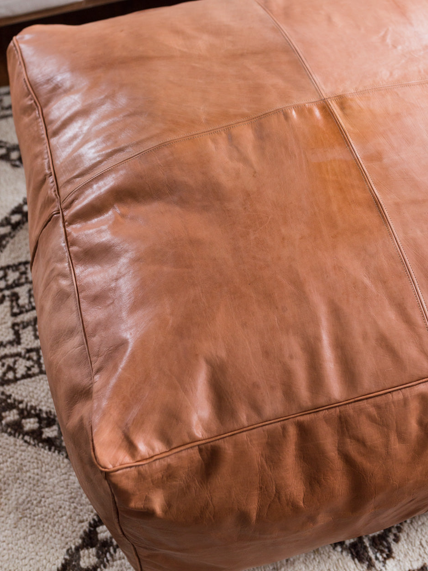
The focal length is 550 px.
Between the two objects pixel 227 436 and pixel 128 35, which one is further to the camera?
pixel 128 35

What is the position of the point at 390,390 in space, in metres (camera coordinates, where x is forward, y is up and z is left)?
(0.63, -0.12, -0.20)

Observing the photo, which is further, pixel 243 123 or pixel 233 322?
pixel 243 123

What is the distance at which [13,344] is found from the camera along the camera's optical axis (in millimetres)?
1191

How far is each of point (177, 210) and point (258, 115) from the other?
0.19 m

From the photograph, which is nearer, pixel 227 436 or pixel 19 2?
pixel 227 436

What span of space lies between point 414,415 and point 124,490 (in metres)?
0.34

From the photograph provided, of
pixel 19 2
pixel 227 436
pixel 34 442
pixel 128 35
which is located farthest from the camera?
pixel 19 2

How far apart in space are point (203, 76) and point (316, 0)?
0.91ft

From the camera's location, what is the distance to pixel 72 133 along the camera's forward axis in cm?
83

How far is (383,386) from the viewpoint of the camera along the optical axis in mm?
632

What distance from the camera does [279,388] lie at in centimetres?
62

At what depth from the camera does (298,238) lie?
68 cm

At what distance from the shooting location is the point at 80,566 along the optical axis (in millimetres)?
950

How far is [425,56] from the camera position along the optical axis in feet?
2.67

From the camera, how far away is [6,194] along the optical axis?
1.41 m

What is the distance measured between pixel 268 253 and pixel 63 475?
0.64 meters

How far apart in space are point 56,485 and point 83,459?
0.44m

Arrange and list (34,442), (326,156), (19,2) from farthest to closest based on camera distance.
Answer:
1. (19,2)
2. (34,442)
3. (326,156)

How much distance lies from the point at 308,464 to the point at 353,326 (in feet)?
0.55

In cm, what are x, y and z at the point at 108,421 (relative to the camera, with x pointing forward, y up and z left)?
(61, -15, 12)

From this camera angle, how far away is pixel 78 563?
0.95m

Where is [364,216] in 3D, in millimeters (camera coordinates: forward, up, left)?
(689, 88, -191)
